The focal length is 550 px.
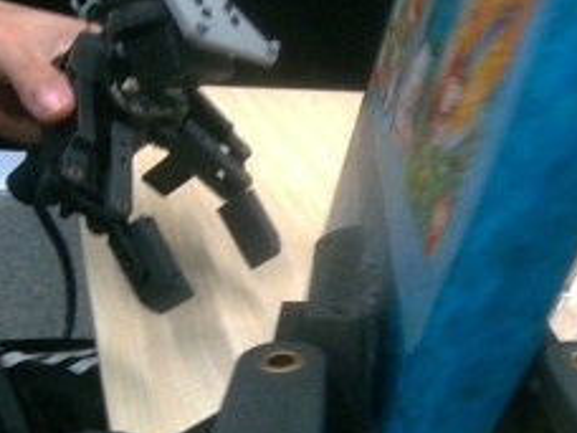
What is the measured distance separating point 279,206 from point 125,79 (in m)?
0.169

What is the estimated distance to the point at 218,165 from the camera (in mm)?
299

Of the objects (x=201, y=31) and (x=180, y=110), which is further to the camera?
(x=180, y=110)

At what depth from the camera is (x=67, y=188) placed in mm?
230

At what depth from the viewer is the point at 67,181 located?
22.9cm

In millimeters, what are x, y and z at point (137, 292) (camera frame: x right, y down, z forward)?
(-64, 33, 244)

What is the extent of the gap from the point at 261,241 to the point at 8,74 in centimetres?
14.3

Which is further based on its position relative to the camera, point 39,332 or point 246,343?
point 39,332

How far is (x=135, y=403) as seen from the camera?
9.81 inches

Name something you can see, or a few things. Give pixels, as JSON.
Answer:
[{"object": "book", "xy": [499, 186]}]

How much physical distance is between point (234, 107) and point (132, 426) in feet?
1.201

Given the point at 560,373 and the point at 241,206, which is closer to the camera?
the point at 560,373

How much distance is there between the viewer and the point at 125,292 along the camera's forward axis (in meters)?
0.308

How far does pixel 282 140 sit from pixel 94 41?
0.849 feet

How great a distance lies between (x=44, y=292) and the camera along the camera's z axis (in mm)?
1087

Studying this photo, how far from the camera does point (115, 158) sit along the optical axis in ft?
0.806

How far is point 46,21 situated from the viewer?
269mm

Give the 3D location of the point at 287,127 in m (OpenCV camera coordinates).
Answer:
(0.000, -0.083, 0.526)
